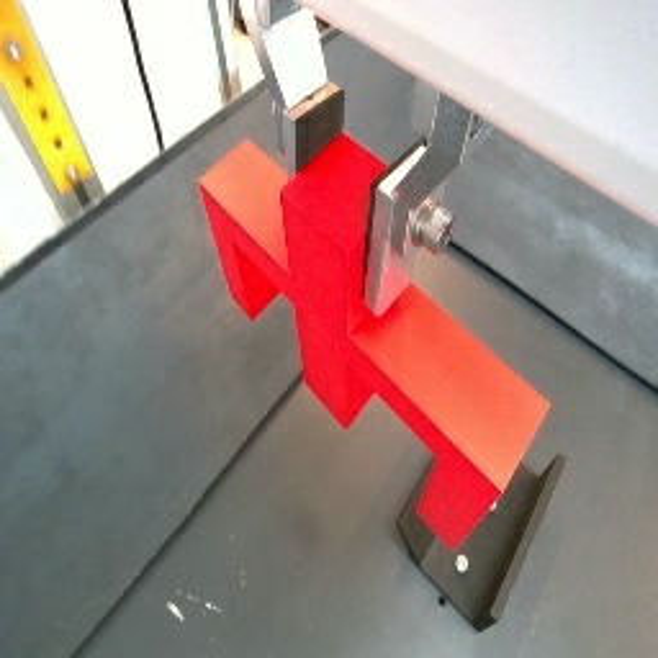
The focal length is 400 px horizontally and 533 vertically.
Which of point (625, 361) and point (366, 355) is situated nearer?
point (366, 355)

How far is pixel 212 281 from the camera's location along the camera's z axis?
37.9cm

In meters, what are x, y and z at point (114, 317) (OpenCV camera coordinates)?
(-0.174, -0.009, 0.338)

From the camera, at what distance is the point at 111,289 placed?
337mm

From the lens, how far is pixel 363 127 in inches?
19.13

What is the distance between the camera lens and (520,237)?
18.46 inches

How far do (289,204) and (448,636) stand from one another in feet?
0.98

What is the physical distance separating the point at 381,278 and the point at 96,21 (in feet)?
1.09

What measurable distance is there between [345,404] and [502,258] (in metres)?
0.35

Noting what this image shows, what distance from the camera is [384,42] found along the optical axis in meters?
0.08

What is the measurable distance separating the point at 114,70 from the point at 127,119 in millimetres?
33

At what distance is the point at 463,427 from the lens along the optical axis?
0.474 feet

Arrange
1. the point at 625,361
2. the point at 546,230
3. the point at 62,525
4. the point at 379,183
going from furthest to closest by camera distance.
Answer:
the point at 546,230 > the point at 625,361 > the point at 62,525 > the point at 379,183

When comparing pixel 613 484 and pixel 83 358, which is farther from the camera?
pixel 613 484

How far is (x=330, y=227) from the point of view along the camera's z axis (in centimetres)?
13.8

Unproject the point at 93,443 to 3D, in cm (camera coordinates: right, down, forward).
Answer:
(-18.6, 6.8, 32.6)

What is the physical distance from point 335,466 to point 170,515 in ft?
0.50

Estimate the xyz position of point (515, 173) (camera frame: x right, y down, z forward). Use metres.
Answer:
(0.228, -0.140, 0.469)

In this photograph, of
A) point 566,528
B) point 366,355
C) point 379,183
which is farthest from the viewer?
point 566,528

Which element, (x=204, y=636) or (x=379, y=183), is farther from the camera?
(x=204, y=636)

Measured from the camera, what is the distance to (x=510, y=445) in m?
0.14

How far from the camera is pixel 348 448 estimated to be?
1.292ft
